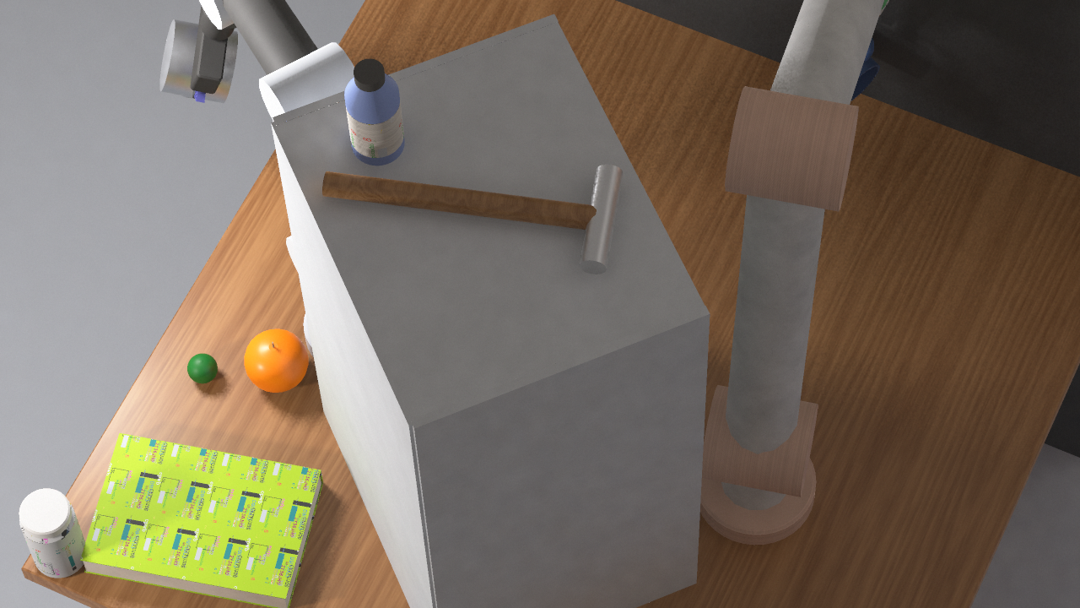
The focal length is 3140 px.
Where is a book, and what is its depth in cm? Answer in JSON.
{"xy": [202, 521], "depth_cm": 361.0}
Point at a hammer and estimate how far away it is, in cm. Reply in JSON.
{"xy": [499, 206], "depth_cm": 307.5}
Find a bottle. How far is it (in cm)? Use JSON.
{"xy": [374, 114], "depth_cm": 304.9}
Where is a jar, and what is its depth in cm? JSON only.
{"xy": [51, 533], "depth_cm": 351.4}
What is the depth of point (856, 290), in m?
3.78
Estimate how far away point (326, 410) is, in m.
3.68
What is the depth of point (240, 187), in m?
4.68
